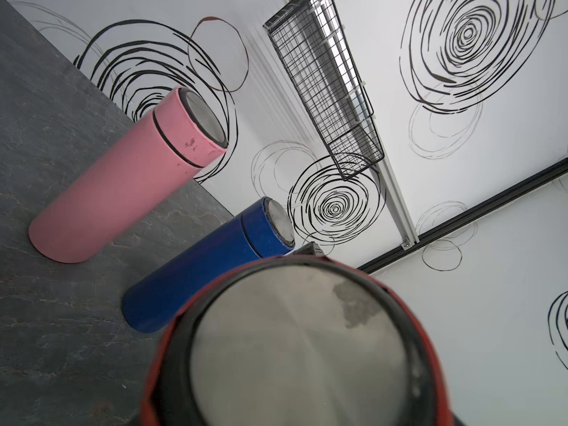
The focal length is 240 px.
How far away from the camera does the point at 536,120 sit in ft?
2.088

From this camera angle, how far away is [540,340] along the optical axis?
21.43 inches

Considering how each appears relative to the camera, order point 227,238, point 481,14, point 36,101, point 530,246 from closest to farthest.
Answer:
1. point 227,238
2. point 36,101
3. point 481,14
4. point 530,246

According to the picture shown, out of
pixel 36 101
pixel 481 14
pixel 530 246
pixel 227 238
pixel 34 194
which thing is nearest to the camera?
pixel 227 238

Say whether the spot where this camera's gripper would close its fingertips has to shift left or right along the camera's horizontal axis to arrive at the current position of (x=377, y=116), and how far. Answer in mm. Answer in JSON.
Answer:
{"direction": "right", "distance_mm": 229}

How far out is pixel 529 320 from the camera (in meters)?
0.577

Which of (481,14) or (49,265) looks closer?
(49,265)

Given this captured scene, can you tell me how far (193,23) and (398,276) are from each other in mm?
891

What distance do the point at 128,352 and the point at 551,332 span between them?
0.880 metres

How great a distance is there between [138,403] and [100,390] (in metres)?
0.258

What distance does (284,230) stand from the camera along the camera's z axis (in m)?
0.260

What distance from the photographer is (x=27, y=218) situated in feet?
0.876

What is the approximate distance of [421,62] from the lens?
20.69 inches

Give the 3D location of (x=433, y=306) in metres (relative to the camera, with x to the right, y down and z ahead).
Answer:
(0.472, 0.276, 0.722)

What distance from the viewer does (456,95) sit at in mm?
574

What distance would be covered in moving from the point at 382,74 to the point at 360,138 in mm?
142

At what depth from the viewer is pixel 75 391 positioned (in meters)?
0.231

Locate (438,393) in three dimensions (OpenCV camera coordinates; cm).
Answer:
(4.5, 4.9, 6.6)

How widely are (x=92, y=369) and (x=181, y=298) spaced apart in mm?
100

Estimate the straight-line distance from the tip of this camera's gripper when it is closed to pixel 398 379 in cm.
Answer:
5.2

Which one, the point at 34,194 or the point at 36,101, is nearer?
the point at 34,194

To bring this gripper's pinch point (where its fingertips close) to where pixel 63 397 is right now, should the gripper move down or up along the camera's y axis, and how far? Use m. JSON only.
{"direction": "down", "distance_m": 0.103}

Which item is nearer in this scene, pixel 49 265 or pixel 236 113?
pixel 49 265

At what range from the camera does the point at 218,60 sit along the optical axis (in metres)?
0.501

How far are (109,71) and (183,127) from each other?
0.422 m

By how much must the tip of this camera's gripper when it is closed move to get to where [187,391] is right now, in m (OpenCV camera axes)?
(-0.027, -0.014, -0.041)

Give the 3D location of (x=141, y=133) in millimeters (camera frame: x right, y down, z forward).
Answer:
(-123, -65, 214)
